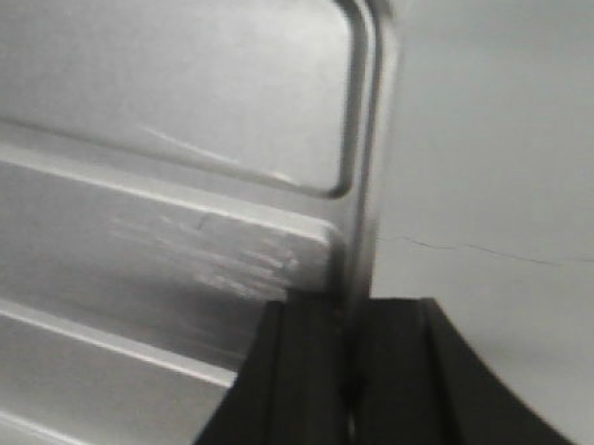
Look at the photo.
Question: Based on this photo, what's the distance between pixel column 13, row 0 and the tray at pixel column 135, row 71?
Answer: 2.6 centimeters

Question: Please tell me whether pixel column 29, row 365 or pixel column 81, row 38 is farther from the camera.
Answer: pixel column 29, row 365

Question: Seen from the camera, which is farther off, pixel column 162, row 371 or pixel column 13, row 0?
Answer: pixel column 162, row 371

Question: I need the actual distance from pixel column 30, row 159 to pixel column 81, row 38, not the on-screen one.
Answer: 2.9 centimeters

Question: Does the gap between the lens and the tray at pixel column 135, row 71 exceed 20 centimeters? Reply YES or NO.
Answer: NO

Question: Please tell me the depth of pixel column 30, row 159 as seen from the camera.
Answer: 13.1 centimeters

Question: Give the depth of pixel column 169, row 203 relative to the camera.
Answer: 12.0 centimeters

